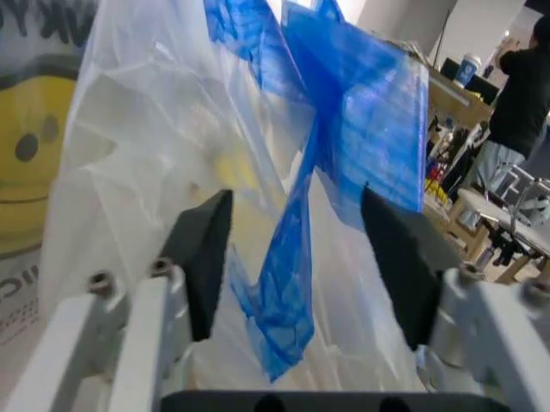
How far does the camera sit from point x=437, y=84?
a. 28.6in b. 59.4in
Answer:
b
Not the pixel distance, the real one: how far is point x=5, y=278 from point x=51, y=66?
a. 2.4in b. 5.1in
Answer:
b
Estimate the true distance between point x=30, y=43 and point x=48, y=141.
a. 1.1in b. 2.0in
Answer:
b
